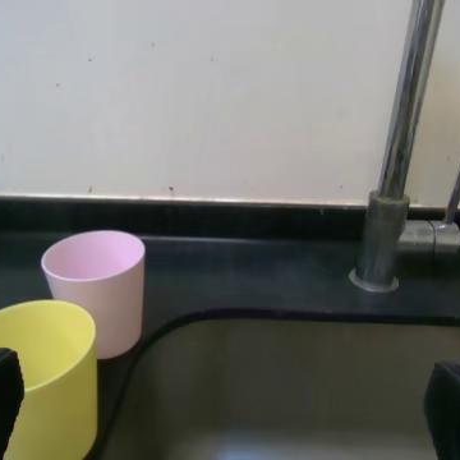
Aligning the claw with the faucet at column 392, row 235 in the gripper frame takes 14.8 centimeters right and 11.2 centimeters down.
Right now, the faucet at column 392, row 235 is 32.8 centimeters from the gripper tips.
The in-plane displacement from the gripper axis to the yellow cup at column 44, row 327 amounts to 11.6 centimeters left and 9.9 centimeters down.
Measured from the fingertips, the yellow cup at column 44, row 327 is 19.7 centimeters away.
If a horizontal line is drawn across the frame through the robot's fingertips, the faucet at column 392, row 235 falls above it.
